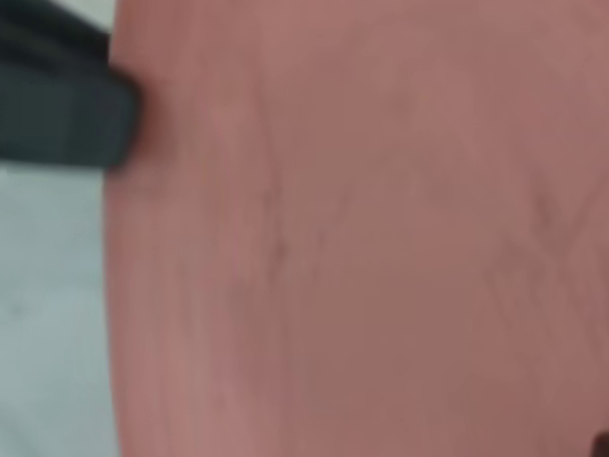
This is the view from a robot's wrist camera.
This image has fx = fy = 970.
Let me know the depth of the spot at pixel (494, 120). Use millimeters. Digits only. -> 153
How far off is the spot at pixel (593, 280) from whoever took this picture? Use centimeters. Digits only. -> 13.8
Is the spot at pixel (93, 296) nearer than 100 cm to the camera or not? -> yes
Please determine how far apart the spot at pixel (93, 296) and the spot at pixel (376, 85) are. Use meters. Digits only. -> 0.299
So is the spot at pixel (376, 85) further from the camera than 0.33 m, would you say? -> no
